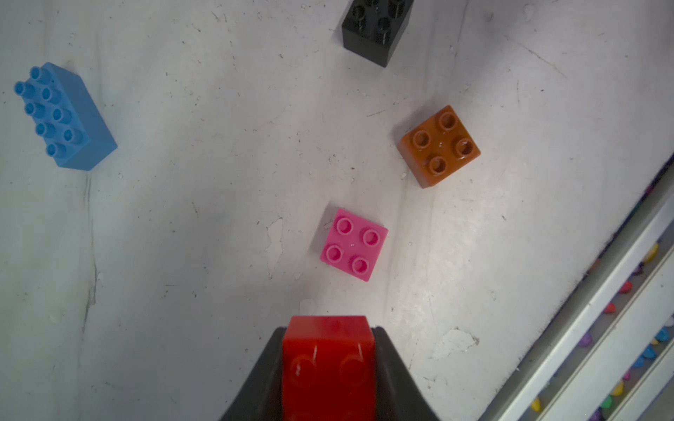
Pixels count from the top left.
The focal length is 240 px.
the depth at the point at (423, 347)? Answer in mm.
In this image, the depth of the point at (423, 347) is roughly 152 millimeters.
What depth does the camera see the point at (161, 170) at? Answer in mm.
The estimated depth of the point at (161, 170) from the camera is 176 millimeters.
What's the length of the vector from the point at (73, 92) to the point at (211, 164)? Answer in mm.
The segment joining the point at (73, 92) and the point at (211, 164) has a length of 111 millimeters.
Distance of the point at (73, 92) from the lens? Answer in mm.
The point at (73, 92) appears at a camera distance of 170 millimeters.
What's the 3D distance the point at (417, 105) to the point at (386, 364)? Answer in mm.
distance from the point at (417, 105) to the point at (386, 364) is roughly 139 millimeters
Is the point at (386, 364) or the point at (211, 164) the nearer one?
Between the point at (211, 164) and the point at (386, 364), the nearer to the camera turns out to be the point at (386, 364).
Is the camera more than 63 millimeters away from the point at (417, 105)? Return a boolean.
true
